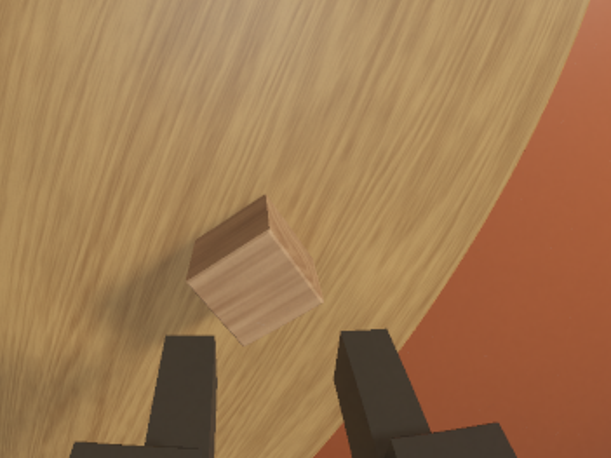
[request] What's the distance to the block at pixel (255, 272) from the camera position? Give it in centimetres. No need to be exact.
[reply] It's about 14 centimetres away.
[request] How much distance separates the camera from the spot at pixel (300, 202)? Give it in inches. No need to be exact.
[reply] Close to 6 inches.
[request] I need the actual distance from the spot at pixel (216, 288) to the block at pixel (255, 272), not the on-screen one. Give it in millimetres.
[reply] Just about 13 millimetres.
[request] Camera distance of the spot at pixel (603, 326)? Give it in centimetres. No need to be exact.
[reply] The spot at pixel (603, 326) sits about 118 centimetres away.
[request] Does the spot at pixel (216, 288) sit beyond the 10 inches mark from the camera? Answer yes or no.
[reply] No
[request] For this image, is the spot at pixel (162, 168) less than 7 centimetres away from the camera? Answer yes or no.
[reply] No
